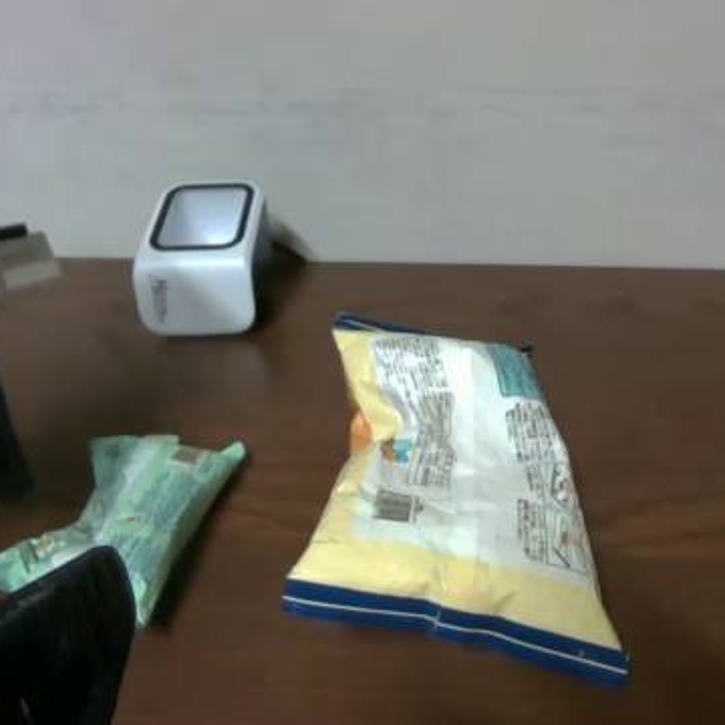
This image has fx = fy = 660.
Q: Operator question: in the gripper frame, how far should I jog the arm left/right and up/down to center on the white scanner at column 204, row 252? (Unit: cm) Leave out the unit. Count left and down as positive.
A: 18.4, 5.6
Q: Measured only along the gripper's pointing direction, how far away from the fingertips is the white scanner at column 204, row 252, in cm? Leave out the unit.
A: 39.5
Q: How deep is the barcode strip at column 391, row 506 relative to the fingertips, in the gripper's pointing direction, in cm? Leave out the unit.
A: 14.4
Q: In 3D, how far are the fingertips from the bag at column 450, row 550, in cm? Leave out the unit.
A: 15.7
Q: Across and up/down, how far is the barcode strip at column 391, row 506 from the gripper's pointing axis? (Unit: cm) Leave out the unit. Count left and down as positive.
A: 2.5, 9.3
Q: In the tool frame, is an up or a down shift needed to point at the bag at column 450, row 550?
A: down
